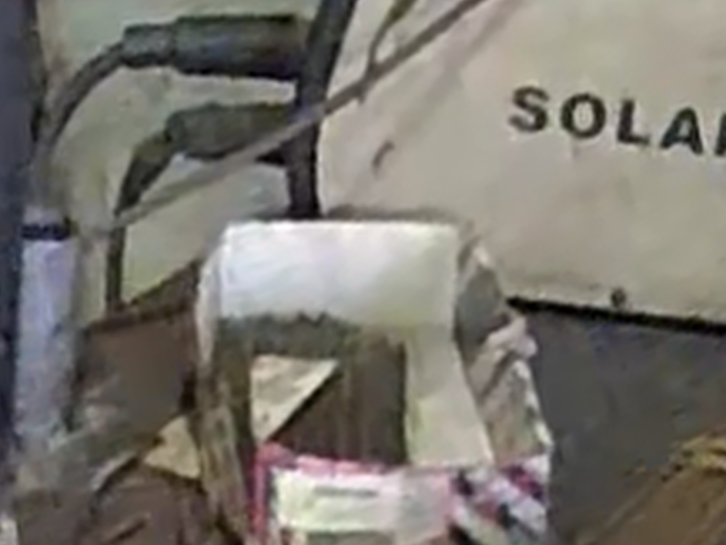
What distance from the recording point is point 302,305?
3.307ft

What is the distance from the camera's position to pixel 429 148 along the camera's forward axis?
3.335 feet

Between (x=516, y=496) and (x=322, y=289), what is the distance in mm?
226

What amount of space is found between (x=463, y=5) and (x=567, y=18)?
0.170 ft

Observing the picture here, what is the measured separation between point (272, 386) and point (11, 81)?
0.20 m

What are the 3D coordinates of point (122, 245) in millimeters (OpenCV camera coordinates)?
(-131, -15, 1105)

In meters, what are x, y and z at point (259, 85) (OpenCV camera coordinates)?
(-0.058, -0.105, 1.132)

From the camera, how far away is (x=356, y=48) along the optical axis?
0.99 meters

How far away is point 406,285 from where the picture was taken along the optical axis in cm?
101.5

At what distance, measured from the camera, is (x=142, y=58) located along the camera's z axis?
1.13 meters

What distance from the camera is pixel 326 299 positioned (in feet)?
3.31

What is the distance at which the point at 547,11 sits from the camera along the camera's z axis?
979 millimetres

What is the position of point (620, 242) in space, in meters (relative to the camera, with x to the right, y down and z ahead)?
(0.134, -0.016, 1.034)

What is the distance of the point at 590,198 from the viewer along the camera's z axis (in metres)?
1.03

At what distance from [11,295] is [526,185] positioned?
0.28m

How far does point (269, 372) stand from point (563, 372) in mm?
172

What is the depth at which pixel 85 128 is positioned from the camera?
114.7cm

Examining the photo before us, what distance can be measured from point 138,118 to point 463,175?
0.719 feet
